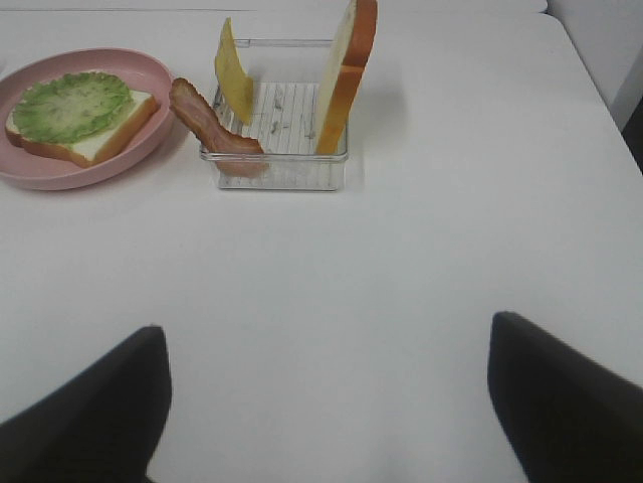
How far apart are the fingertips and the bacon? Roughly is fine.
~356 mm
